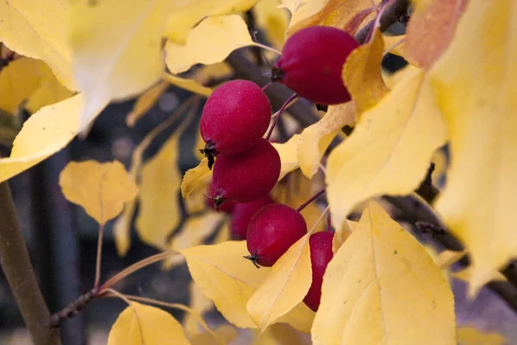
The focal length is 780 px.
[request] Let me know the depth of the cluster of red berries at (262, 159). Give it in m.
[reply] Close to 0.24 meters.
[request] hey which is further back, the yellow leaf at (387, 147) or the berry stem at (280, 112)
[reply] It would be the berry stem.
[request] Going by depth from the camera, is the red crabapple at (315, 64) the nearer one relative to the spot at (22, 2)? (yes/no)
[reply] Yes.
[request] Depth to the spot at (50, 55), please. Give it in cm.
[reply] The camera is 26 centimeters from the spot at (50, 55).
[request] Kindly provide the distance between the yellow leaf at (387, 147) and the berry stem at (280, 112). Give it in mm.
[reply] Looks like 71 millimeters.
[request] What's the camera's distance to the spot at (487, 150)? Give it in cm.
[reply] Somewhere near 17 centimeters.
